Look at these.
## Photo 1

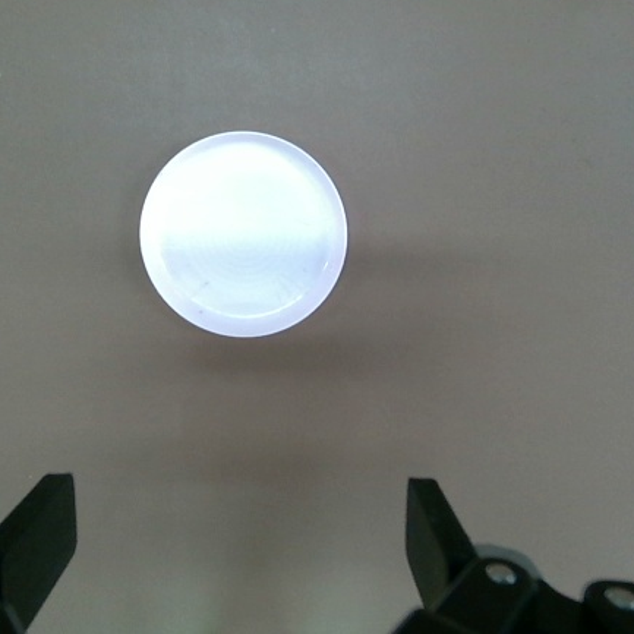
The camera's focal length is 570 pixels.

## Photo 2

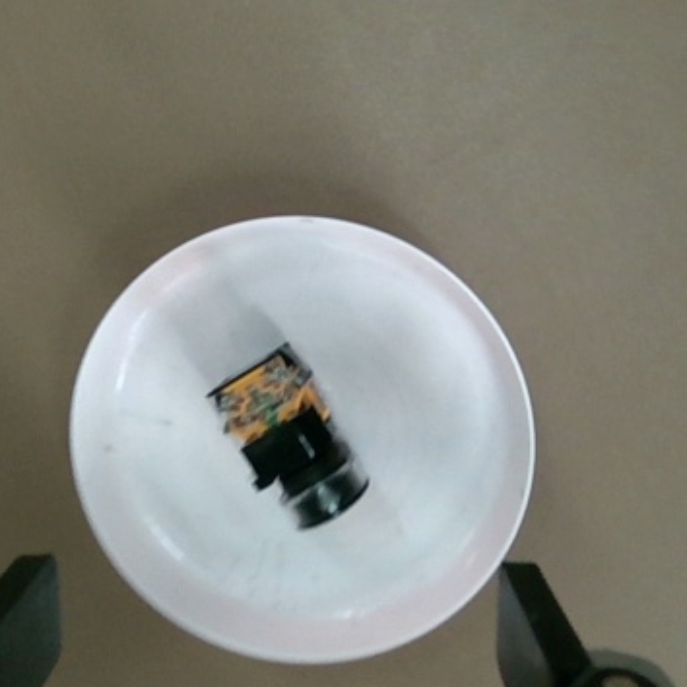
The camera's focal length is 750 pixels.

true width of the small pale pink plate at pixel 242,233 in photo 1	18.3 cm
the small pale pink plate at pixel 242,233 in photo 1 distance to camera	51.0 cm
